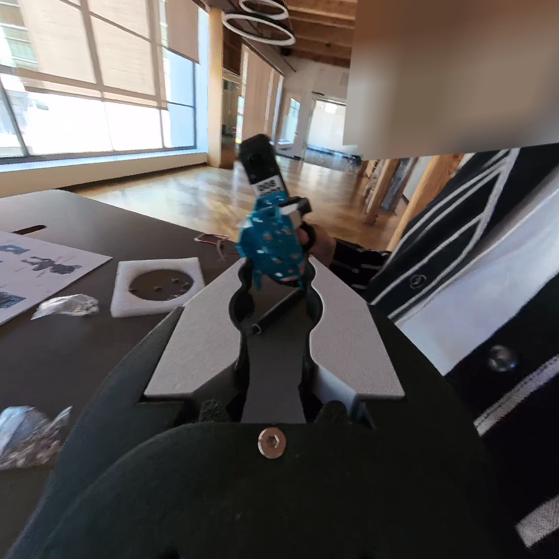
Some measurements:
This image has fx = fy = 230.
1. how about point (138, 181), is it farther than 1.8m from the camera
A) No
B) Yes
B)
2. Distance of point (141, 10) from the lens?
A) 7.0m
B) 3.5m
B)
3. Is point (102, 183) more remote from the camera than point (313, 536)?
A) Yes
B) No
A)
4. Kindly provide the distance between point (138, 176) and point (127, 17).
A) 2.1m
B) 0.5m
C) 4.6m
D) 1.0m
A)
5. What's the distance to point (138, 176) from the camera position?
A) 4.1m
B) 1.6m
C) 2.6m
A)
6. How far from point (102, 183) is point (141, 10)?
A) 0.6m
B) 1.2m
C) 2.7m
C)
7. Please tell me whether point (127, 17) or point (328, 518) is farther from the camera.
A) point (127, 17)
B) point (328, 518)
A)
8. What's the straight distance from point (138, 181) over to point (313, 536)?
A) 4.9m
B) 7.4m
A)
